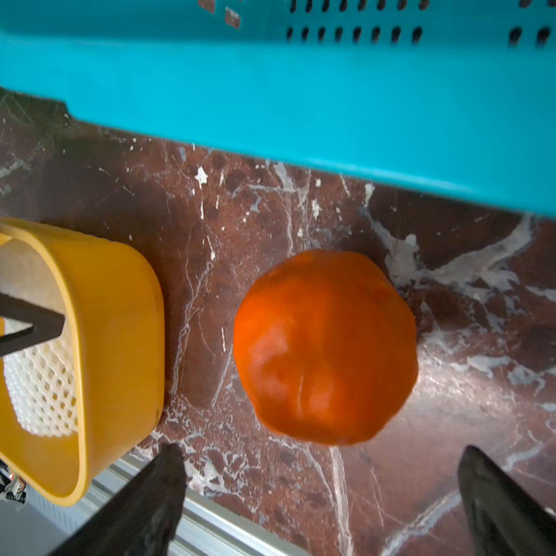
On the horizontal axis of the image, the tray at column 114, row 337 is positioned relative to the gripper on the left.
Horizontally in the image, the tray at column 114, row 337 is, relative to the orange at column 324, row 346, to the left.
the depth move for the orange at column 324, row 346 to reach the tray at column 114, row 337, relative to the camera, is farther
